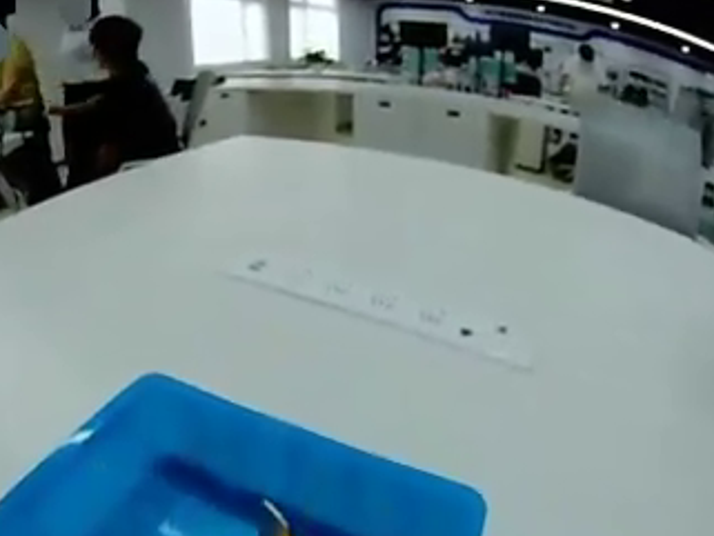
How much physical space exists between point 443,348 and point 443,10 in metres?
5.946

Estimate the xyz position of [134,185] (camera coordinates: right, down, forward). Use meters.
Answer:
(-0.348, -0.143, 0.689)

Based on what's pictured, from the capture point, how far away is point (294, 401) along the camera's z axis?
10.80 inches

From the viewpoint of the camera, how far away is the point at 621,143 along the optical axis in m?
1.248

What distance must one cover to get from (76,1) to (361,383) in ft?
8.354

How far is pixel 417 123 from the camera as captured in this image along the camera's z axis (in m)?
2.444

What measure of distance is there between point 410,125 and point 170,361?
236.0 cm

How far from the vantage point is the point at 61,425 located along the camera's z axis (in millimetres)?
232

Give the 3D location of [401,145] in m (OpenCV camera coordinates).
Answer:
(0.257, -0.672, 2.525)

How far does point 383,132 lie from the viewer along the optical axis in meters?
2.546

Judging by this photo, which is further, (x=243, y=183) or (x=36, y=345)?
(x=243, y=183)

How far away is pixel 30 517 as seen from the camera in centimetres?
13.5

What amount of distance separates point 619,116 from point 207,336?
1409 mm

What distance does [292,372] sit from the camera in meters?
0.300

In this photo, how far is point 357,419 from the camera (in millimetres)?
265

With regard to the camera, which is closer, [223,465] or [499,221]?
[223,465]

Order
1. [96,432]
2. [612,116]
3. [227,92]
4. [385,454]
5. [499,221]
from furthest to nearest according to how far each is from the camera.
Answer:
[227,92] → [612,116] → [499,221] → [385,454] → [96,432]

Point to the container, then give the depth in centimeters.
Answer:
(201, 483), 20.4 centimeters
